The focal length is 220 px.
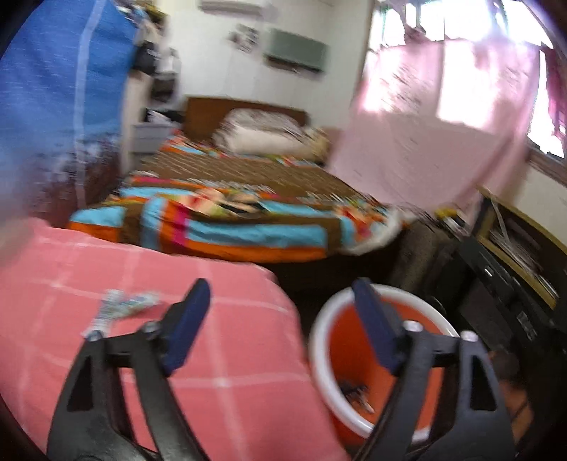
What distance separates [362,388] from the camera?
39.3 centimetres

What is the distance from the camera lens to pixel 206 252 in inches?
21.45

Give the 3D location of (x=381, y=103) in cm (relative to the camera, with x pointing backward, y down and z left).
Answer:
(-128.0, -90.0, -74.5)

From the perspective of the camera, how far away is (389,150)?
48.64 inches

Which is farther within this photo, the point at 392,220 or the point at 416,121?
the point at 416,121

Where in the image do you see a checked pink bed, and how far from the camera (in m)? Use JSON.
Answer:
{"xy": [106, 269], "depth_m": 0.220}

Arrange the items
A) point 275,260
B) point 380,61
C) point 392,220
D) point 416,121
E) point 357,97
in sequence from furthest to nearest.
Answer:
point 357,97, point 380,61, point 416,121, point 392,220, point 275,260

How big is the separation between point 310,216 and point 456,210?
0.653 metres

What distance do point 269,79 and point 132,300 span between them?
262.1 cm

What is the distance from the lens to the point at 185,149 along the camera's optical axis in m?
1.648

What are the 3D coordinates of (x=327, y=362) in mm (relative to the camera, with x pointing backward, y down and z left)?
(-211, 157, -55)

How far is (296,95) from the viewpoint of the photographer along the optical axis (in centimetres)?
227.2

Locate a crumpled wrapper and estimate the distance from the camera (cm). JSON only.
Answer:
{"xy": [120, 308], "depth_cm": 17.4}

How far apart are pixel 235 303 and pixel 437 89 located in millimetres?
1429

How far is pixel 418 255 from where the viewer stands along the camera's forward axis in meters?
0.678

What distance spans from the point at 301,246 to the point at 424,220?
0.500 metres

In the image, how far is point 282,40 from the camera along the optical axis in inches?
71.40

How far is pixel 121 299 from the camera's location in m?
0.185

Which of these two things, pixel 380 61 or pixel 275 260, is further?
pixel 380 61
